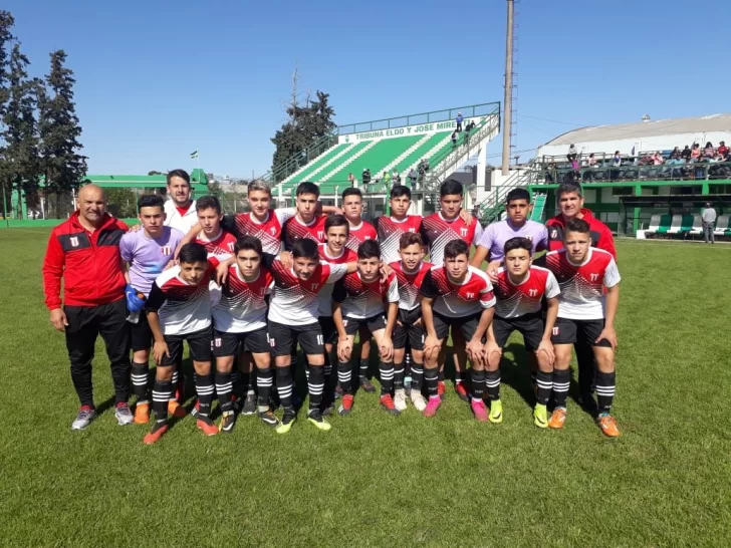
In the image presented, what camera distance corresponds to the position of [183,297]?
4.20 metres

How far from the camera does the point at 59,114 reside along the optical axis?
4250 cm

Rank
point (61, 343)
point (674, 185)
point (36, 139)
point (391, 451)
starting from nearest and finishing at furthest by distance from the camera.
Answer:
point (391, 451) < point (61, 343) < point (674, 185) < point (36, 139)

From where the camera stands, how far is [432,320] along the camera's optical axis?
185 inches

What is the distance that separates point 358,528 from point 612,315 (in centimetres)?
290

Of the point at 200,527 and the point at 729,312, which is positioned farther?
the point at 729,312

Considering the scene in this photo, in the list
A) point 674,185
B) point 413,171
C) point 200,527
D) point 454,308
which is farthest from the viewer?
point 413,171

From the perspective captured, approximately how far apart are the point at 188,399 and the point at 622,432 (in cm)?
421

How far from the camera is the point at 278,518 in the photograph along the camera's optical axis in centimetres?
314

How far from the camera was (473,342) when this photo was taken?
461 centimetres

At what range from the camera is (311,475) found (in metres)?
3.62

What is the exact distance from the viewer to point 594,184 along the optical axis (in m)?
24.7

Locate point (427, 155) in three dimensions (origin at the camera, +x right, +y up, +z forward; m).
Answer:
(4.38, 8.45, 34.06)

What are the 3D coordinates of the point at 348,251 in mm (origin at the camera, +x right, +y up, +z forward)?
(-165, 224, 4766)

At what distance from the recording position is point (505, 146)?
2969 cm

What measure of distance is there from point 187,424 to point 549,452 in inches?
127

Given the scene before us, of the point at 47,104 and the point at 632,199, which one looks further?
the point at 47,104

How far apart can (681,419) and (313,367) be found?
3.43m

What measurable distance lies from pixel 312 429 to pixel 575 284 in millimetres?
2752

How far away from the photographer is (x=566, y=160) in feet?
92.9

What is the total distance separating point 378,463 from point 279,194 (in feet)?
103

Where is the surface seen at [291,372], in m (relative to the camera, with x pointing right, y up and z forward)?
(-0.73, -0.98, 4.75)

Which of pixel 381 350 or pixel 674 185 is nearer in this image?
pixel 381 350
